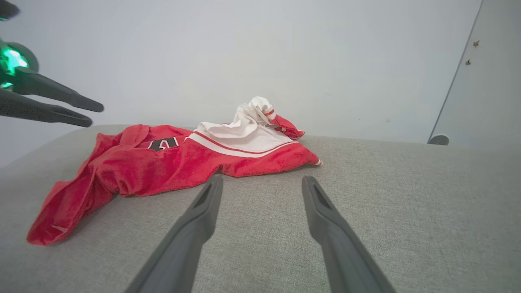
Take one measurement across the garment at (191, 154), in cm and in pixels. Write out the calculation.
Real span ~ 32.3 cm
Edge pixels: (47, 197), (293, 125)
Span in the image = sqrt((293 - 47)**2 + (197 - 125)**2) = 256 px
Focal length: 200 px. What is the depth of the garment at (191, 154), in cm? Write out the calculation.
Depth = focal length * real span / span in the image = 200 * 32.3 / 256 = 25.2 cm
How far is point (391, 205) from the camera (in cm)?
21.0
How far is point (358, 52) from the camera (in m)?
0.444
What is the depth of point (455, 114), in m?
0.488
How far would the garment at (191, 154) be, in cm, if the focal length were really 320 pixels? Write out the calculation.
Depth = focal length * real span / span in the image = 320 * 32.3 / 256 = 40.4 cm
